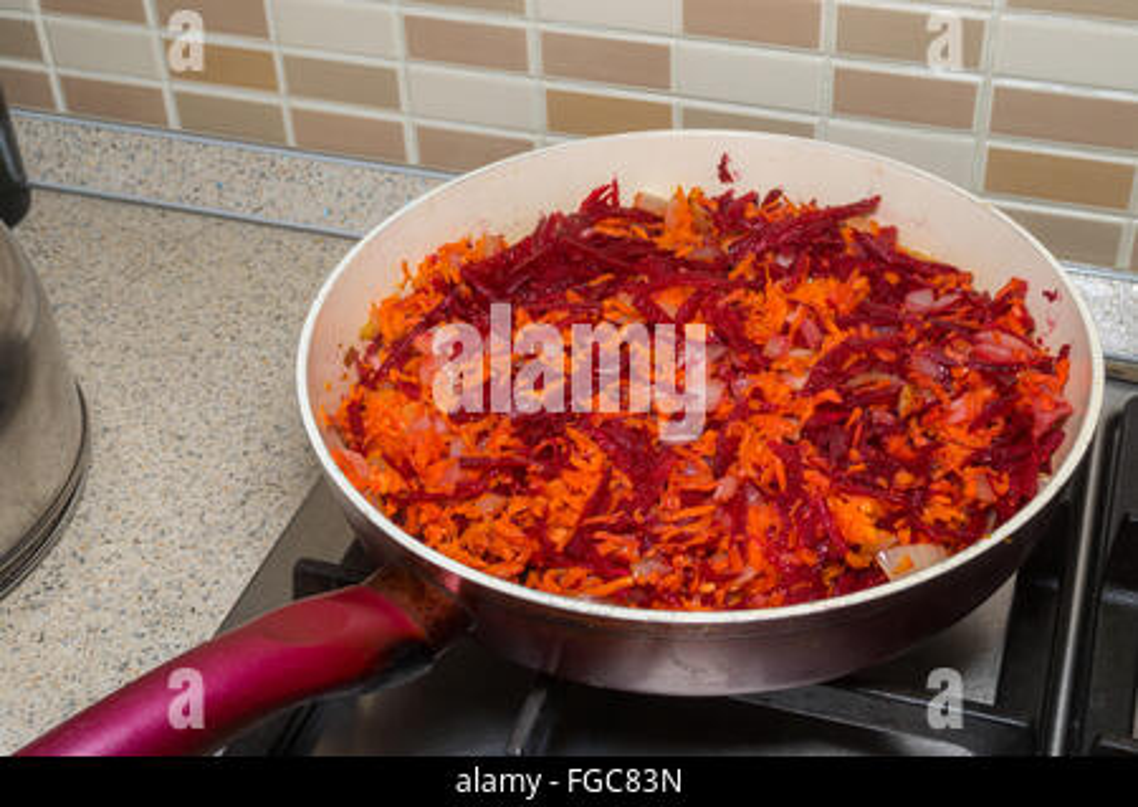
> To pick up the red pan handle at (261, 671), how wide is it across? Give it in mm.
26 mm.
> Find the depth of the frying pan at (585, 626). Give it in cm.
61.6 cm.
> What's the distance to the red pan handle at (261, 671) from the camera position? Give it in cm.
60.4 cm.
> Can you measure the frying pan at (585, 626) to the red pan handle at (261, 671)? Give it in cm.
10.0 cm.
